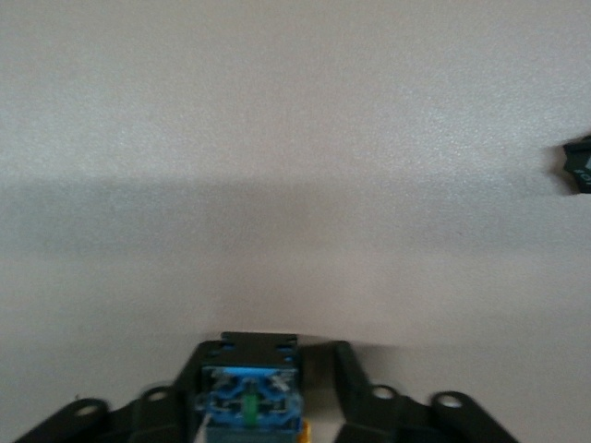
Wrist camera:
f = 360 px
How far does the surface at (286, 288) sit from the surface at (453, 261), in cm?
6.8
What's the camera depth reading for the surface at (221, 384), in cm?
12.4
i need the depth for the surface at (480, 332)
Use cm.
14.5
